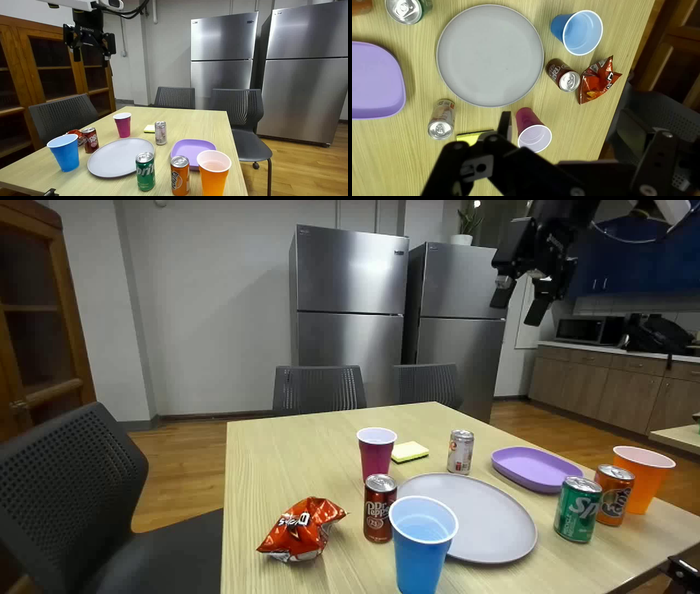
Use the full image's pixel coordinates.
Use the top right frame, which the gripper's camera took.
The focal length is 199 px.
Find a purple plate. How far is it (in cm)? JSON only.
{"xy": [374, 81], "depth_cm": 46.9}
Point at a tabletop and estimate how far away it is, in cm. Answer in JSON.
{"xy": [393, 152], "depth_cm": 57.6}
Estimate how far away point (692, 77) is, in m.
1.127
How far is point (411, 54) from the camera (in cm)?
46.7
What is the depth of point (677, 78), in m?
1.207
